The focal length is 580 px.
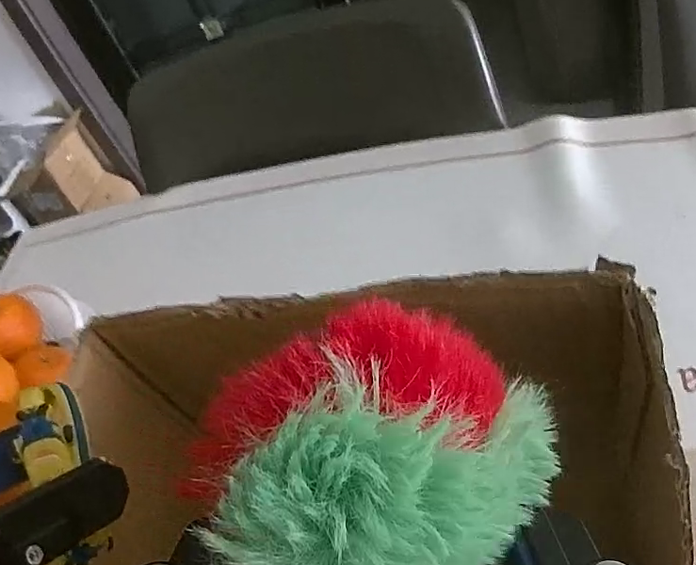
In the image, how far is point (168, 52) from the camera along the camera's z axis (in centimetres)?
146.9

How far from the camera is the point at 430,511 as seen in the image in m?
0.074

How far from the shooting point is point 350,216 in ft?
1.531

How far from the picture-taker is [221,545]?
3.05 inches

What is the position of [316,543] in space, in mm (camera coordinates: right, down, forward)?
(-4, 35, 72)

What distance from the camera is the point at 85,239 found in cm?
59.7

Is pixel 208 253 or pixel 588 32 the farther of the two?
pixel 588 32

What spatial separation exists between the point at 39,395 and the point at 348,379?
0.387 ft

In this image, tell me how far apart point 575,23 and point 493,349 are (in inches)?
57.24

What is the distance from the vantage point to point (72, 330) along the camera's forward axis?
16.96 inches

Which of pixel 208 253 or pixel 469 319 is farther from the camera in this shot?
pixel 208 253

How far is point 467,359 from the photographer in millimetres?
101

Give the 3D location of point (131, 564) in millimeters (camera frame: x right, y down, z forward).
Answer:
(-106, 133, 242)

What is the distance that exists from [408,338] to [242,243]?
404 millimetres

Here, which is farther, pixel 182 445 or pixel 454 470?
pixel 182 445

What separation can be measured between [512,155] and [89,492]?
0.404 metres

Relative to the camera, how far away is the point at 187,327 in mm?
234

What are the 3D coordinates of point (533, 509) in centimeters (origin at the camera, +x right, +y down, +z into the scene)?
(3.1, 3.9, 9.0)

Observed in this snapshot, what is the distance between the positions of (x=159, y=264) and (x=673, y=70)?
50.7 cm

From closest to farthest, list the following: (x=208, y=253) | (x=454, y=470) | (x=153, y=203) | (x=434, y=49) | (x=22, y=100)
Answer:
(x=454, y=470) < (x=434, y=49) < (x=208, y=253) < (x=153, y=203) < (x=22, y=100)

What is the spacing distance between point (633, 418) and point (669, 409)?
0.048 m

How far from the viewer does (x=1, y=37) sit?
4.311 ft

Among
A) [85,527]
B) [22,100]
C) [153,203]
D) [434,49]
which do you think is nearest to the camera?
[85,527]
